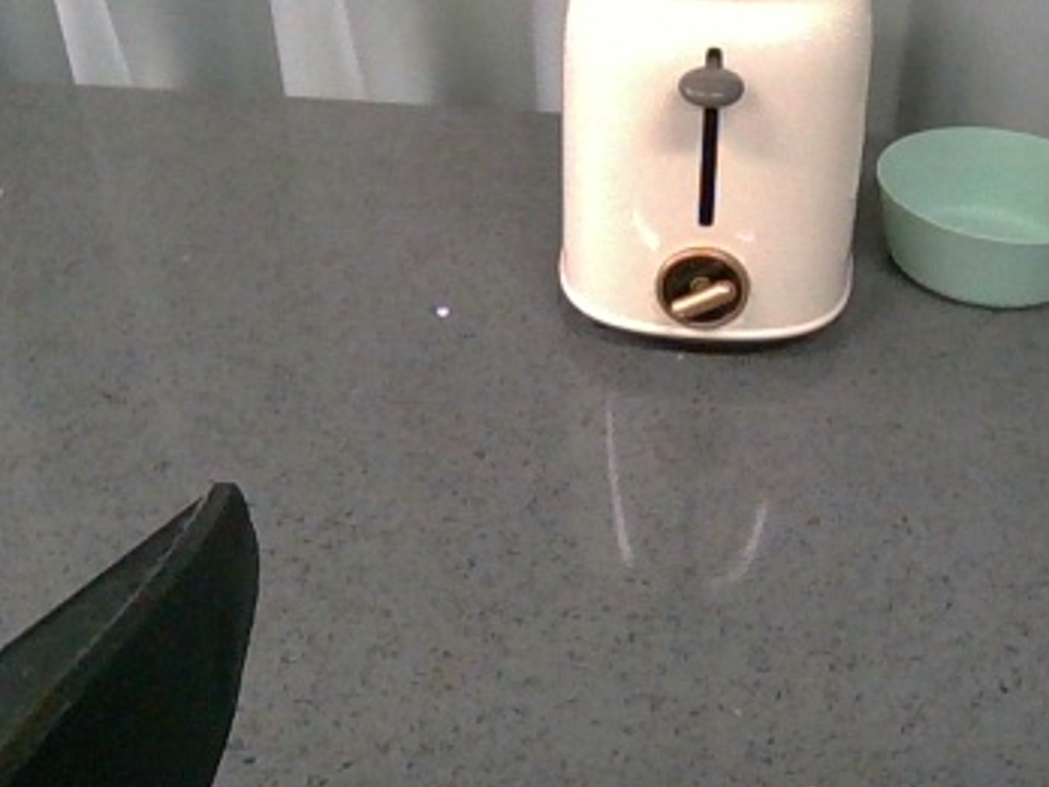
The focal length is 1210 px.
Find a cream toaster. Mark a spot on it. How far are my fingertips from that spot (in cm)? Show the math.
Where the fingertips would meet: at (722, 536), depth ≈ 10.2 cm
Cream toaster: at (715, 82), depth ≈ 44.9 cm
Ahead = object depth − fingertip depth = 44.9 − 10.2 = 34.7 cm
Right of the fingertips ≈ 2.8 cm
Down from the fingertips ≈ -9.6 cm
Straight-line distance = √(ahead² + right² + down²) = √(34.7² + 2.8² + (-9.6)²) = 36.1 cm
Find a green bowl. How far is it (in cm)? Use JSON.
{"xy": [975, 242], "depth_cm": 55.2}
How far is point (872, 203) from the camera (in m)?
0.67
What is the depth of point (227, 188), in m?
0.70
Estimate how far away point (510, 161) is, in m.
0.72
